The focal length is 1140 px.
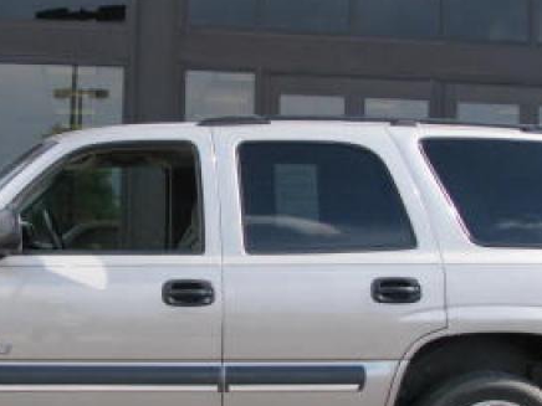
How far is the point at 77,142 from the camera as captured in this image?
5.52 metres

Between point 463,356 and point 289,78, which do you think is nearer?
point 463,356

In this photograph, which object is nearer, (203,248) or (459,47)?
(203,248)

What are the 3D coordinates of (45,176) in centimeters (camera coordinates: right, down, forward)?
(-109, -13, 544)

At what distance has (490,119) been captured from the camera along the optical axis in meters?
13.3

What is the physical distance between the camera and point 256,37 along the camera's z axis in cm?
1268

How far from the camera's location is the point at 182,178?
18.4ft

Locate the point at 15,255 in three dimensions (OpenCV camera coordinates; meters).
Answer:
(-1.18, 0.24, 5.20)

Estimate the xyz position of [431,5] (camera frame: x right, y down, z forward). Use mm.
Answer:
(1827, -2254, 13165)

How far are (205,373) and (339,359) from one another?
0.63m

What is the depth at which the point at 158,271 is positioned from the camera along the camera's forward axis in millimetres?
5280

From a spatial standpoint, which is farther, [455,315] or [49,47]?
[49,47]

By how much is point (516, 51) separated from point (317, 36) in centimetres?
230

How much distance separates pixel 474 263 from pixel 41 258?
2.04m

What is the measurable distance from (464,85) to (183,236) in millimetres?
8256

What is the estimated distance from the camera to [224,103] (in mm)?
12681

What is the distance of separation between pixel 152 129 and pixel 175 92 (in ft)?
22.6

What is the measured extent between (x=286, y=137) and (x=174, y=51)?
704 cm

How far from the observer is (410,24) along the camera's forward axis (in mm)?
13095

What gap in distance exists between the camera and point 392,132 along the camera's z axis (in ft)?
18.9

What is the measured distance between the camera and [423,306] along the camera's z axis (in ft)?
17.8
